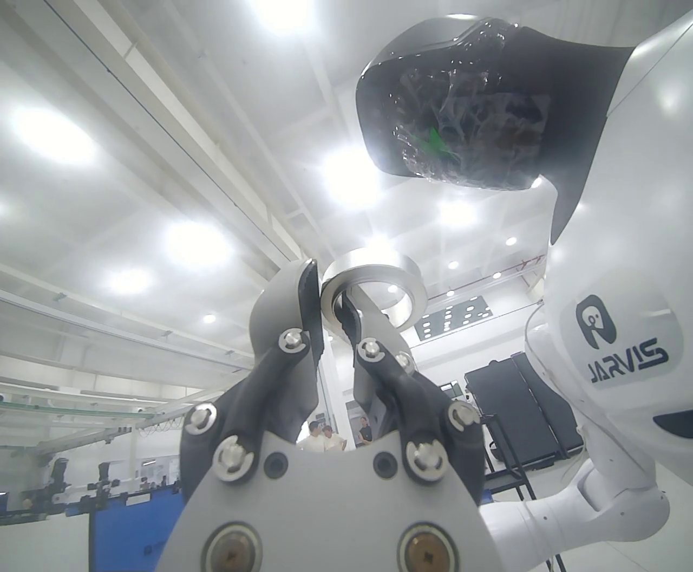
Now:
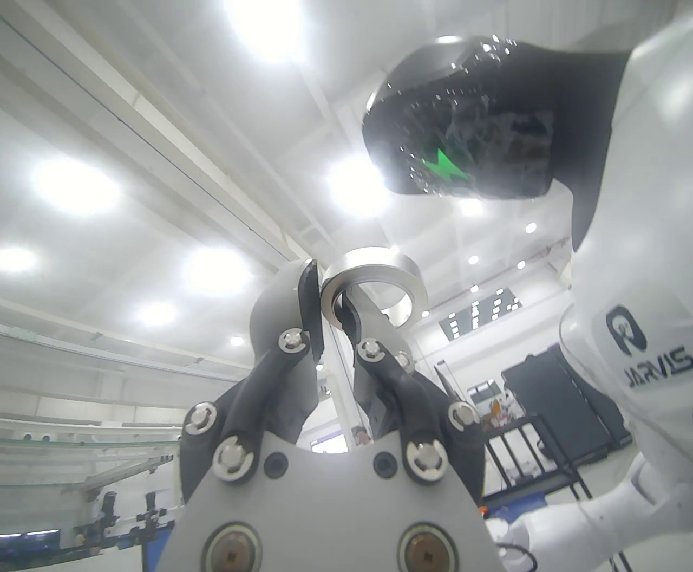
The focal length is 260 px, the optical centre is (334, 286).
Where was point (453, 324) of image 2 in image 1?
[426, 325]
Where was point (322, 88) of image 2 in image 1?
[326, 69]
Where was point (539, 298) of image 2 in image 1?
[509, 309]
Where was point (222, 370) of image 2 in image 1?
[191, 346]
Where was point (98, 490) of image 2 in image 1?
[51, 456]
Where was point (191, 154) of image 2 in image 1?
[181, 117]
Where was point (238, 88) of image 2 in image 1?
[239, 55]
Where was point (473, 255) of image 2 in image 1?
[453, 260]
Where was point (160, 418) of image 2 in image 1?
[121, 389]
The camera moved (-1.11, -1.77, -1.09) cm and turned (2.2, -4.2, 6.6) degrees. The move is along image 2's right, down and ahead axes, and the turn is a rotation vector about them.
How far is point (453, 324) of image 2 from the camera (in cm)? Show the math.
Match in image 1: (426, 325)
Lens distortion: small
Corrected for the turn = (426, 325) rotated by (-2.2, 4.2, -6.6) degrees = (453, 324)
Parallax in x = 453 - 453 = 0 px, too small to triangulate
Depth by eye ≈ 757.0 cm
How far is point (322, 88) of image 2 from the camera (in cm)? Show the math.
Match in image 1: (326, 69)
Lens distortion: too large to triangulate
Depth by eye ≈ 379.0 cm
